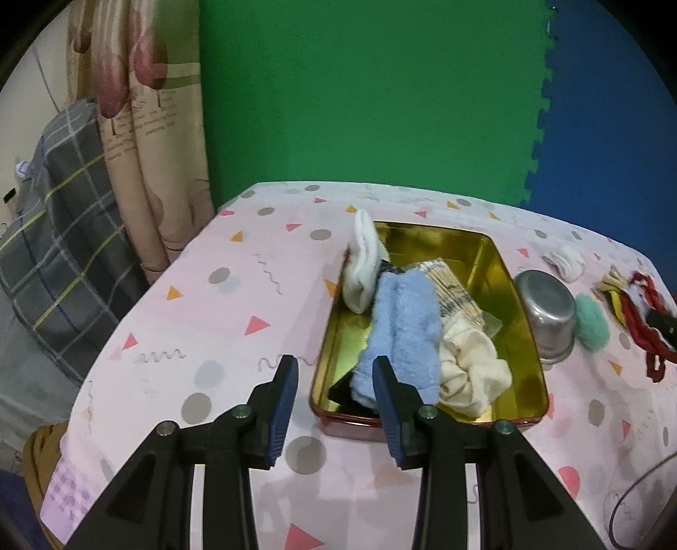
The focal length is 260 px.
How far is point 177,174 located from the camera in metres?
0.397

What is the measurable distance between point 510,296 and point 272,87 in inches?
23.13

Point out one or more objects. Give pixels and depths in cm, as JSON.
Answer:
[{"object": "gold tin", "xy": [495, 270], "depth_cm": 25.8}]

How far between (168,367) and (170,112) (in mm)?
431

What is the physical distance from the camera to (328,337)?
19.4 centimetres

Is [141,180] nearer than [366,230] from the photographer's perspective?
No

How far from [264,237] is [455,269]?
27.9 cm

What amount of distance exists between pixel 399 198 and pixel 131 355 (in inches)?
19.79

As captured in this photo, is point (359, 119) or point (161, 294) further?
point (359, 119)

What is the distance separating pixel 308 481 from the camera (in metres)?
0.152

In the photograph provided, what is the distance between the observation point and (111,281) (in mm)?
507

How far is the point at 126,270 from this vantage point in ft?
1.846

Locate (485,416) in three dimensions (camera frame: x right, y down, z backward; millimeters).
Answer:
(129, 106, -175)

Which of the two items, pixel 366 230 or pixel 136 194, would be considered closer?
pixel 366 230

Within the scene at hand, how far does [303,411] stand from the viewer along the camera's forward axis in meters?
0.194

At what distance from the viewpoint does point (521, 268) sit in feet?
1.015

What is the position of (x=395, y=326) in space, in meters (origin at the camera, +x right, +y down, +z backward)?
(0.044, 0.025, -0.179)

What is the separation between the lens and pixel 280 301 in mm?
283
